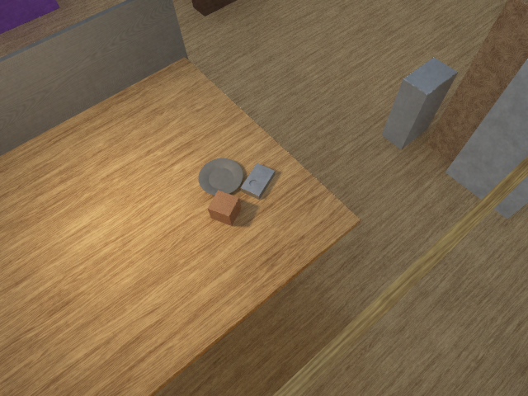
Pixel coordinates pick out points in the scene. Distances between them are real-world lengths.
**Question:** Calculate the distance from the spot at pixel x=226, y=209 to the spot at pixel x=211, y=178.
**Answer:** 0.183 m

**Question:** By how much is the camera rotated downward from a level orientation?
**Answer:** 60°

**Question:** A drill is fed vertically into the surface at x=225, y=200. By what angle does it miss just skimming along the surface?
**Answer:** 90°

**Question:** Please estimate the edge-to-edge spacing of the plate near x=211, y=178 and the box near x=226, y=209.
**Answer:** 0.010 m

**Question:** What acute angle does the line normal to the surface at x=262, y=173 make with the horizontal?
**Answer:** 90°

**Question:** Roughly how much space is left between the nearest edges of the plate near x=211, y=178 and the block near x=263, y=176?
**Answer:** 0.010 m

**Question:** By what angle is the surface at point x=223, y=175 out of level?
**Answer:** 0°

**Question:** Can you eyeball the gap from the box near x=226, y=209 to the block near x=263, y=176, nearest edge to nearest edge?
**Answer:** 0.054 m

